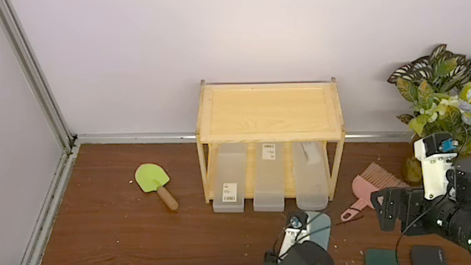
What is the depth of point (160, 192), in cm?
111.5
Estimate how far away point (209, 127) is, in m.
0.96
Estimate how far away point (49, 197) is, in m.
1.18
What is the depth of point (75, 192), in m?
1.14
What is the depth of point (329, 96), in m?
1.02
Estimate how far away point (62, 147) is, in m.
1.26
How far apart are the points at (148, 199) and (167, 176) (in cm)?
7.8
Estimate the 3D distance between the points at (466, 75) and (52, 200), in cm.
103.5
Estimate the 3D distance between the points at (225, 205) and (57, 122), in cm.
51.9
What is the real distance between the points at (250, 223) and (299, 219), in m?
0.33
